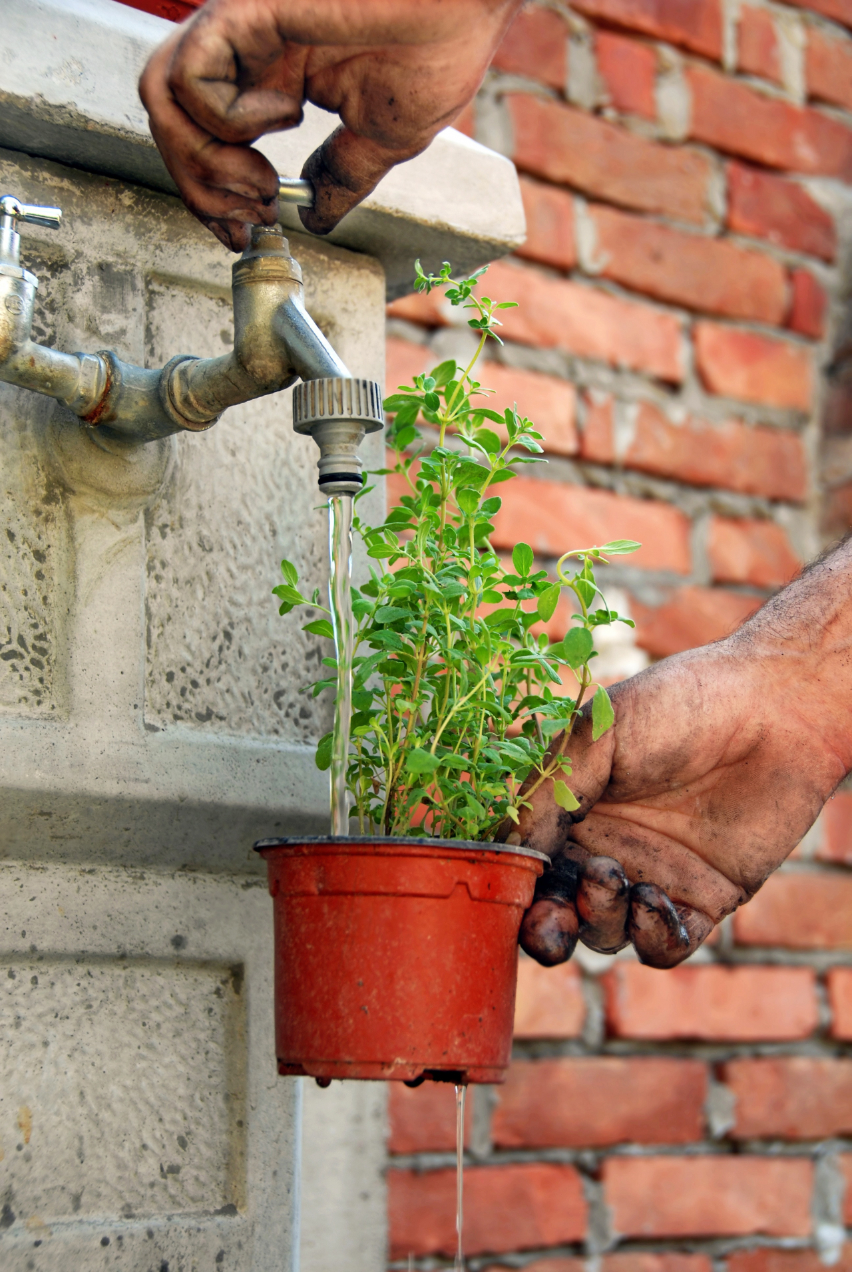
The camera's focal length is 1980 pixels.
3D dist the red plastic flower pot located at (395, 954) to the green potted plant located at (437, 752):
12.0 cm
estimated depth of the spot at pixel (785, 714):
93.5 cm
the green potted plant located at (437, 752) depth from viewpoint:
87.1 cm
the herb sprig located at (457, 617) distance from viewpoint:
85.6 cm
